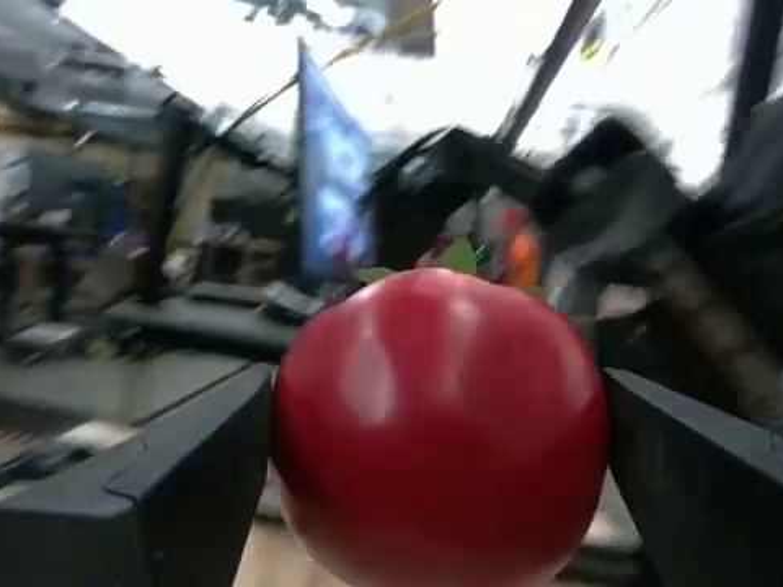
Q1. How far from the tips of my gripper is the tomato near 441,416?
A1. 27 mm

